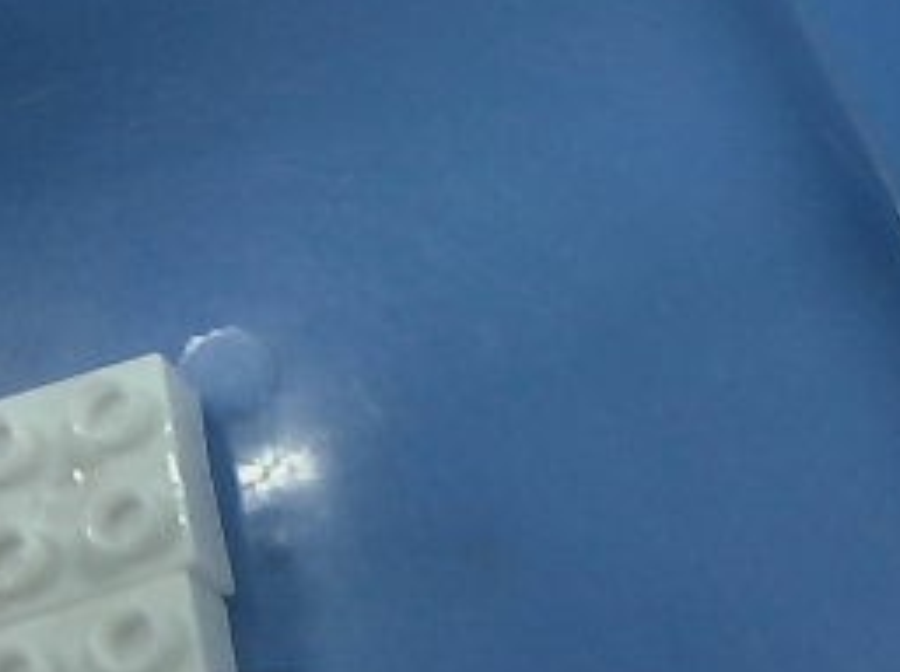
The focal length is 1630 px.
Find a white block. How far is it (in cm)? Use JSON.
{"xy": [82, 491], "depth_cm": 22.5}
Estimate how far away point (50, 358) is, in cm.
25.5
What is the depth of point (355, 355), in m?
0.254
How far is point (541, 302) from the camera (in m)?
0.257
